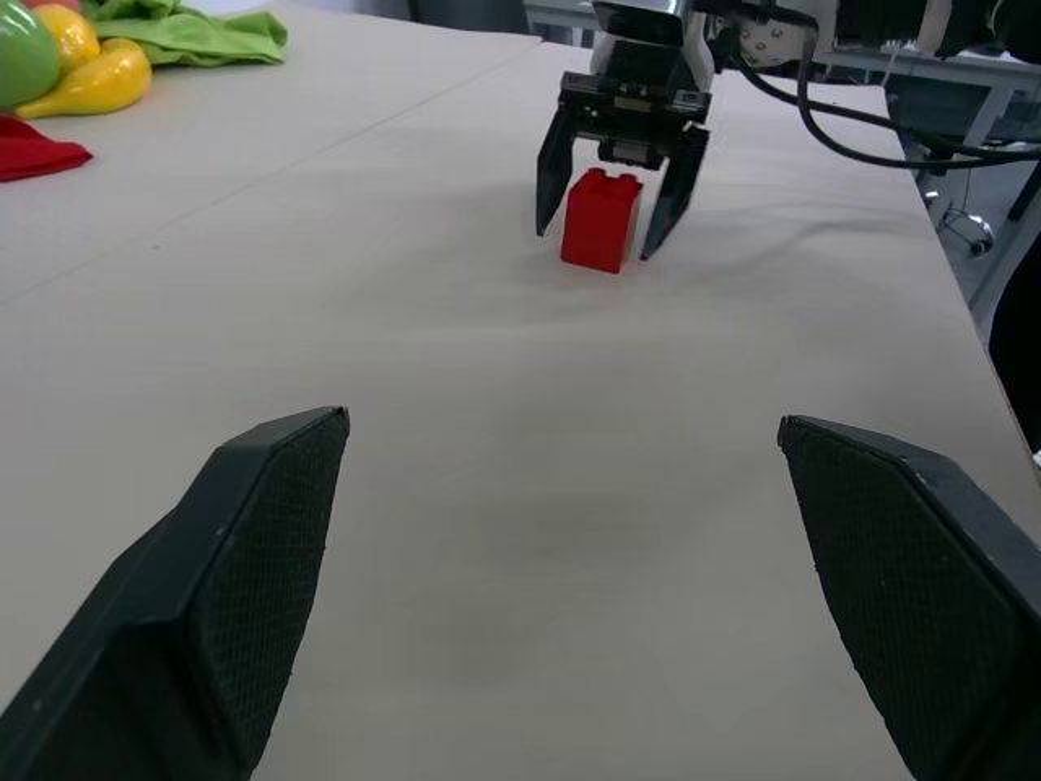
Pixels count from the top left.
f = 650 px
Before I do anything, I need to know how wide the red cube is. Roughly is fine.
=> Approx. 3 cm
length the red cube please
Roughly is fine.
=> Approx. 5 cm
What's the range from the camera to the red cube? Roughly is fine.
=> Approx. 31 cm
